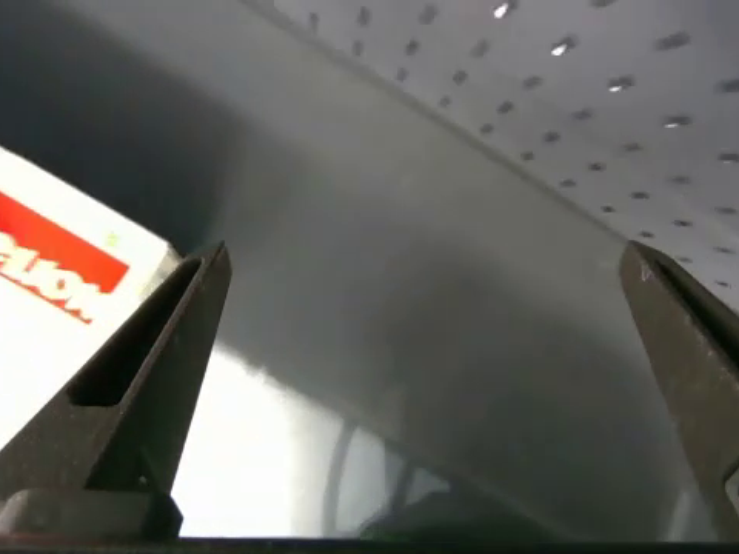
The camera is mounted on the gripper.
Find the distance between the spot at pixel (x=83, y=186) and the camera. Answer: 25.5cm.
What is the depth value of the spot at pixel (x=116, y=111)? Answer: 26.7cm.
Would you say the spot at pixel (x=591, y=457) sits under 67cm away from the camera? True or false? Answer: True.
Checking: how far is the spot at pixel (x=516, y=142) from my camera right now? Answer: 26.8cm.
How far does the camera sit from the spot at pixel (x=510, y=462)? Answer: 26.1cm.
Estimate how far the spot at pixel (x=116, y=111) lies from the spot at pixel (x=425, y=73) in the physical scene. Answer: 16.3cm.
